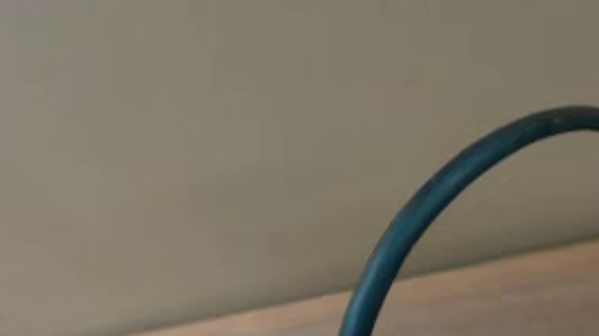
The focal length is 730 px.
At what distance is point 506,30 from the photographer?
1.475 feet

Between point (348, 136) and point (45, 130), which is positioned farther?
point (45, 130)

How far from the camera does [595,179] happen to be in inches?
21.04

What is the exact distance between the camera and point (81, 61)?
517 millimetres

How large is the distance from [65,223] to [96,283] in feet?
0.298

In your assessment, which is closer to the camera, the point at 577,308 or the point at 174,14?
the point at 174,14

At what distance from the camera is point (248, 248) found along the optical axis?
654 millimetres

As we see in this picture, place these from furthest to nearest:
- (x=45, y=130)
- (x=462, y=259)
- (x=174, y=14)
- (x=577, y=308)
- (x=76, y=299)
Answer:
(x=76, y=299), (x=462, y=259), (x=45, y=130), (x=577, y=308), (x=174, y=14)

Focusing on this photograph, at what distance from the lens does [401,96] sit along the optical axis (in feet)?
1.645

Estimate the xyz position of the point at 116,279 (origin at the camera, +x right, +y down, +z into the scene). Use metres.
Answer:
(-0.173, 0.106, 0.715)

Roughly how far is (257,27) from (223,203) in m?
0.187

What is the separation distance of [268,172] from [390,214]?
107 mm

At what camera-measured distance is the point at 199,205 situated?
62.0 centimetres

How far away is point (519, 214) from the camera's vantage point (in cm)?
57.6

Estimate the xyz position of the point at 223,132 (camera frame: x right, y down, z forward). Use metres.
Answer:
(-0.056, -0.027, 0.551)

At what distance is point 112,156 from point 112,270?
0.161m

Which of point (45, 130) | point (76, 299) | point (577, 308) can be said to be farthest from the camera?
point (76, 299)

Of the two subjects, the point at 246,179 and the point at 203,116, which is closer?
the point at 203,116

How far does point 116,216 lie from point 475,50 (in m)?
0.348

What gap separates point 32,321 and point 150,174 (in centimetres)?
29.7

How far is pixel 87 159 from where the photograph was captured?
1.948 ft

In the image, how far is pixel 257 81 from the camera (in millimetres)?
508

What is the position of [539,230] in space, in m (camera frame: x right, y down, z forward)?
(0.199, 0.051, 0.586)
